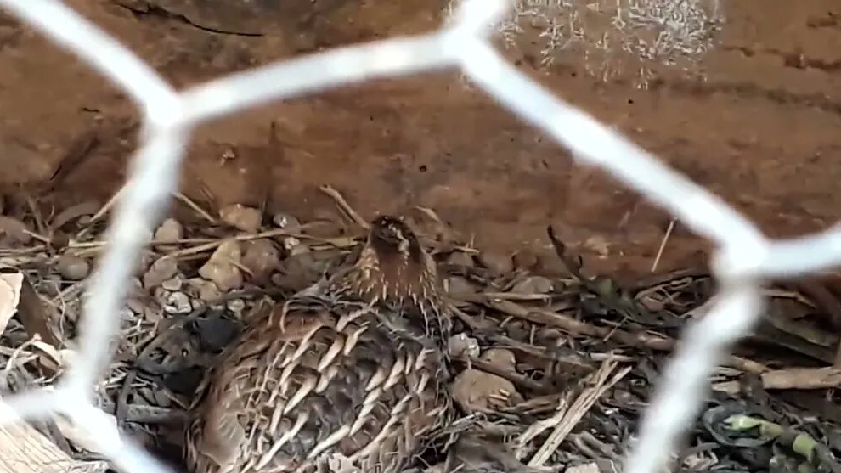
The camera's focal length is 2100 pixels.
Find the depth of the quail. Measure in centimeters.
=> 82.0 centimetres
Any idea how far the quail at x=328, y=381 is from the small pebble at x=482, y=391? Measure in centimeters.
=> 9.5 centimetres
I want to know how far the point at x=579, y=63 is from the point at x=775, y=420. Measure in centimeters.
=> 16.9 centimetres
The point at x=110, y=122 is how far from the point at x=214, y=199? Measure in centimeters.
=> 6.0 centimetres
How far is the small pebble at x=482, y=391 from where the picture was taken? Measure in centimeters.
=> 89.2 centimetres
Camera-to-point at x=214, y=199 range? Measure in centimeters.
=> 96.4 centimetres
From where this photo was taken, how far away is the point at x=110, y=122? Measure in centimeters.
=> 94.1 centimetres
Estimate the distance between the camera and the point at x=579, y=63. Measure in centimeters.
=> 87.8 centimetres
